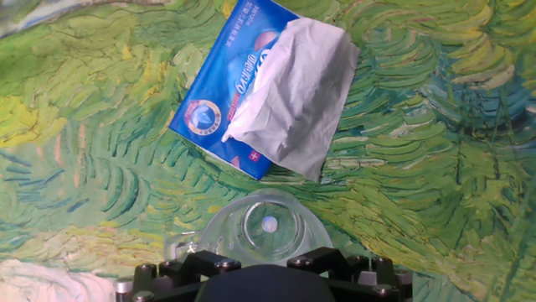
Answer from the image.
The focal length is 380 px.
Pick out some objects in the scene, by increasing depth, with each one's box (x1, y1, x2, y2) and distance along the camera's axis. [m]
1. blue tissue pack: [169, 0, 298, 180], 0.325 m
2. clear glass cup: [197, 189, 332, 267], 0.354 m

